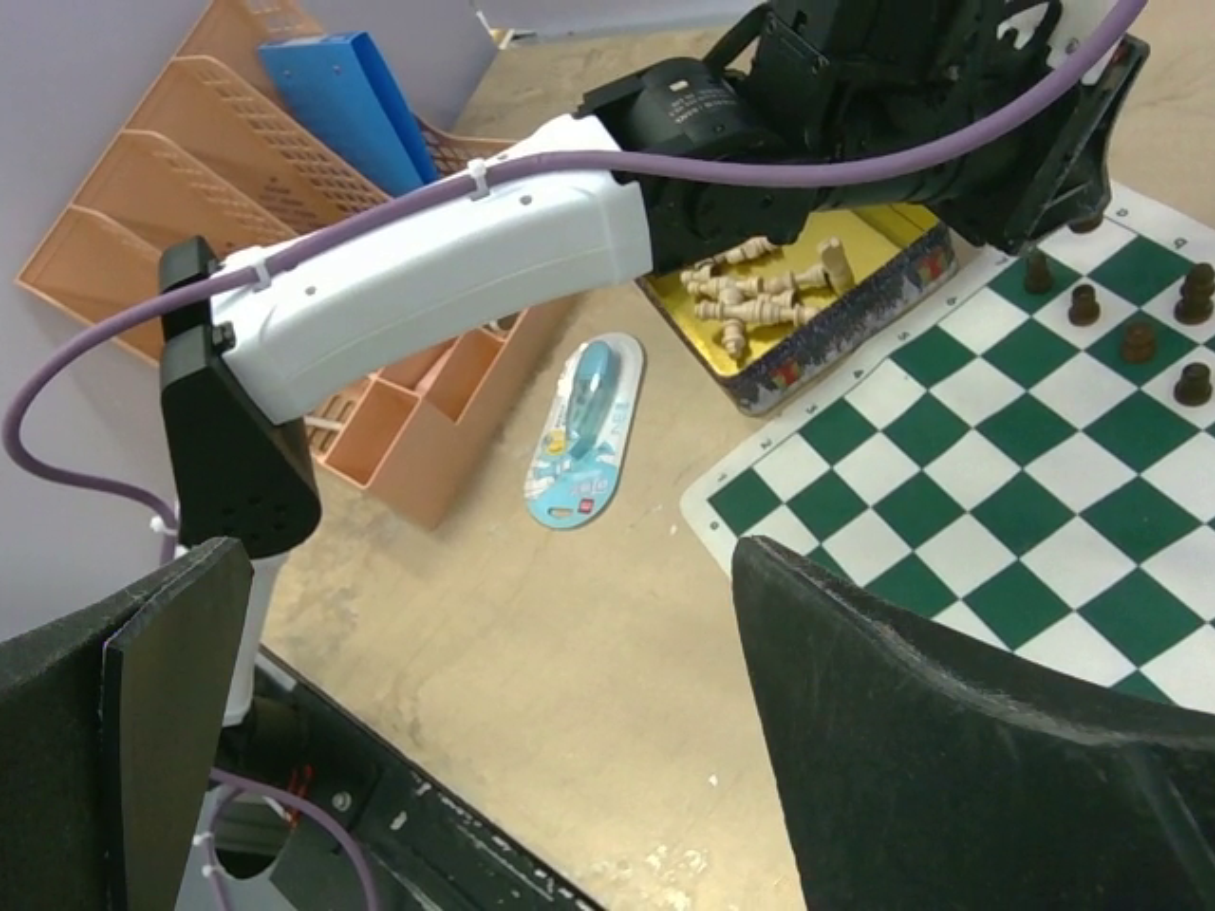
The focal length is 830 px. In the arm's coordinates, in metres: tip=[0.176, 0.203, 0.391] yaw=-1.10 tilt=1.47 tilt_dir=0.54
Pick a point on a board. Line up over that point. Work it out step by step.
Board: at (988, 469)
Going straight down, the gripper lands at: (898, 822)
Offset right in the image ~ 0.093 m
Offset up in the image ~ 0.181 m
Image right, in the arm's axes = (cos(yaw), sin(yaw)) = (cos(-1.10), sin(-1.10)) = (0.454, -0.891)
Image up, in the arm's axes = (-sin(yaw), cos(yaw)) = (0.891, 0.454)
Move = offset right * image right + offset up * image up = 0.093 * (0.454, -0.891) + 0.181 * (0.891, 0.454) = (0.203, -0.001) m
New position = tip + move = (0.176, 0.203) + (0.203, -0.001) = (0.379, 0.202) m
Distance to move = sqrt(0.203**2 + (-0.001)**2) = 0.203 m
Lined up before the move (within 0.02 m)? 0.203 >= 0.02, so no
